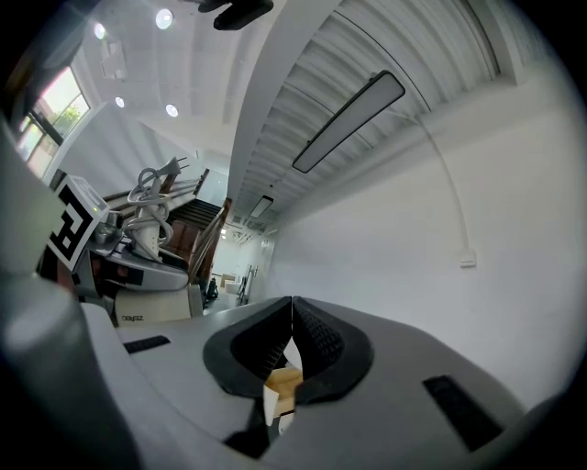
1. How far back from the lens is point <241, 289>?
399.8 cm.
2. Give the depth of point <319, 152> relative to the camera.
116.6 cm.
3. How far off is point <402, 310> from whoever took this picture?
68.3 cm.
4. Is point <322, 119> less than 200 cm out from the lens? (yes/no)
Yes.
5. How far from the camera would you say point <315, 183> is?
219.4 cm.
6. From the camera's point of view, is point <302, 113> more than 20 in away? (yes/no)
Yes.
